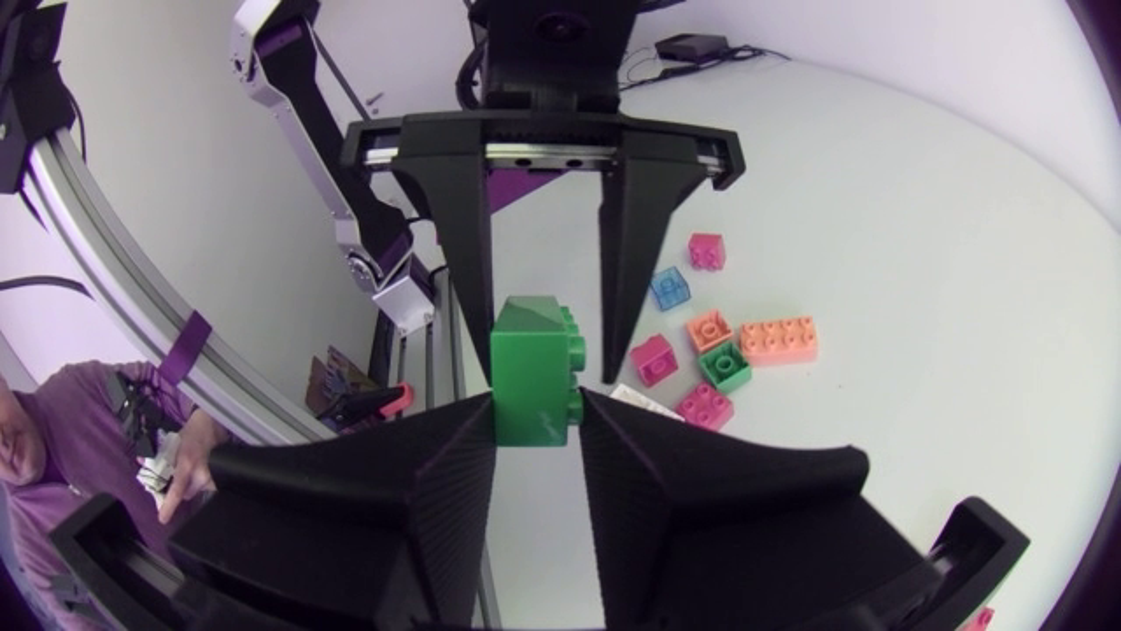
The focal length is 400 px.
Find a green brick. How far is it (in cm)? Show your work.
Position in the image: (538, 349)
Edges: (493, 371), (573, 371)
Apparent size = 573 - 493 = 80 px
Real size ≈ 2.2 cm
Distance from the camera = focal length · real size / apparent size = 400 · 2.2 / 80 = 11.0 cm
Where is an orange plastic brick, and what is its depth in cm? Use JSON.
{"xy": [780, 340], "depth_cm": 26.6}
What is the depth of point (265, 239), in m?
1.448
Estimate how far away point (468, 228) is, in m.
0.124
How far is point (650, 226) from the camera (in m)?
0.129
